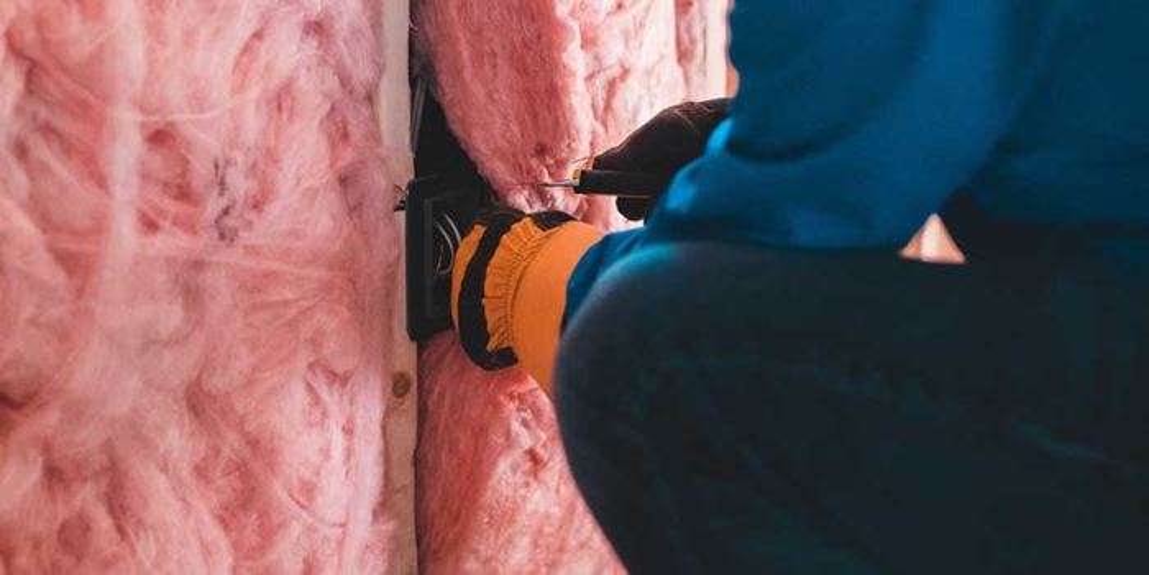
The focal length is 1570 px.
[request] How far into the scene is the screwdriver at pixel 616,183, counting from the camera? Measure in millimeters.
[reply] 1089 millimeters
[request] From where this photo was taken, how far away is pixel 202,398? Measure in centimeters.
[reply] 103.1 centimeters
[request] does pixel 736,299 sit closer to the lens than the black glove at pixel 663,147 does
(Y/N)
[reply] Y
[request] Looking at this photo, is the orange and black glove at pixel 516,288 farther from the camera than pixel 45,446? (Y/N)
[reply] Y
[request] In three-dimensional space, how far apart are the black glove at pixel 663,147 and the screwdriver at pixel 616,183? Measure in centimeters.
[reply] 4.2 centimeters
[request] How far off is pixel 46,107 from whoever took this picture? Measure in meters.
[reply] 0.936 meters
